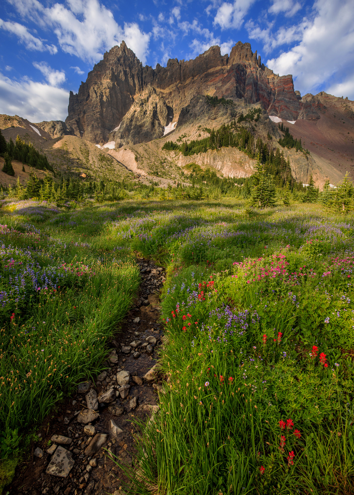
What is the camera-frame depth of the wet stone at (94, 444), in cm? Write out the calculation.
Opposite edges: (85, 455), (107, 434)
Real size across the line of sight ≈ 36.8 cm
Apparent size = √((107 - 85)² + (455 - 434)²) = 30 px
Focal length ≈ 190 px
Distance from the camera = focal length × real size / apparent size = 190 × 36.8 / 30 = 233.1 cm
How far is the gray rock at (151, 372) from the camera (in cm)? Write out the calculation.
Opposite edges: (160, 366), (145, 380)
Real size across the line of sight ≈ 34.8 cm
Apparent size = √((160 - 145)² + (380 - 366)²) = 21 px
Distance from the camera = focal length × real size / apparent size = 190 × 34.8 / 21 = 314.9 cm
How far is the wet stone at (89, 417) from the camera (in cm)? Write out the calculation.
Opposite edges: (77, 421), (97, 412)
Real size across the line of sight ≈ 30.1 cm
Apparent size = √((97 - 77)² + (421 - 412)²) = 22 px
Distance from the camera = focal length × real size / apparent size = 190 × 30.1 / 22 = 260.0 cm
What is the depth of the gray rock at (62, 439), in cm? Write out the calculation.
Opposite edges: (51, 437), (71, 443)
Real size across the line of sight ≈ 24.9 cm
Apparent size = √((71 - 51)² + (443 - 437)²) = 21 px
Distance from the camera = focal length × real size / apparent size = 190 × 24.9 / 21 = 225.3 cm
